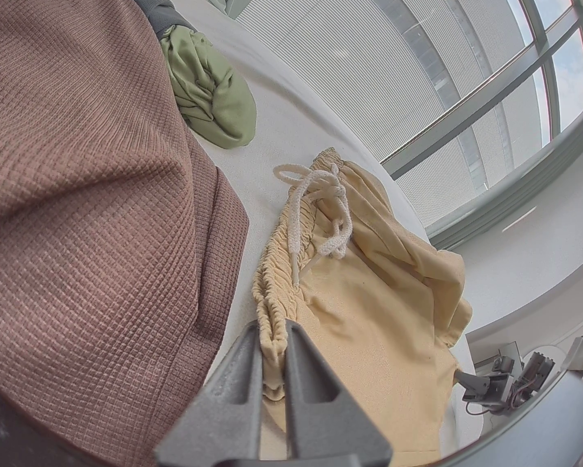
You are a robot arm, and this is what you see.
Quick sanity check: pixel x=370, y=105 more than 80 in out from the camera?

no

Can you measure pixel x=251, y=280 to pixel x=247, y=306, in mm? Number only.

15

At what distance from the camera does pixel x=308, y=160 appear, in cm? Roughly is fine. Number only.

28

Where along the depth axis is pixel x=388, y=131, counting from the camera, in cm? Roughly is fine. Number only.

119

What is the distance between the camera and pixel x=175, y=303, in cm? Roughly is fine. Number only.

7

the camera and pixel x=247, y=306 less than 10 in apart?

yes

